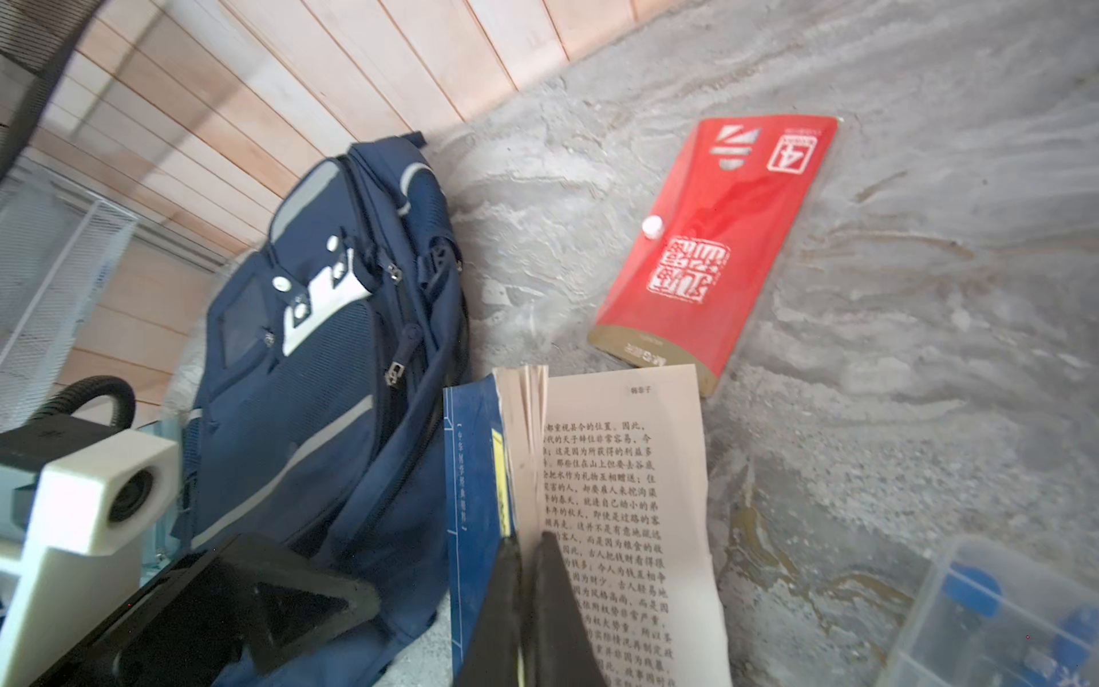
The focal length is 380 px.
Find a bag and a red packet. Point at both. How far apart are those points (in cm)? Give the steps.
Bag: pixel (337, 325), depth ≈ 31.1 cm
Red packet: pixel (684, 292), depth ≈ 22.1 cm
Gap across the image ≈ 24.2 cm
Depth gap = 31.1 - 22.1 = 9.0 cm
Distance = √(gap across the image² + depth gap²) = √(24.2² + 9.0²) = 25.8 cm
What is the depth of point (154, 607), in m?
0.160
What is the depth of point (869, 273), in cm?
18.3
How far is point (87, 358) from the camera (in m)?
0.625
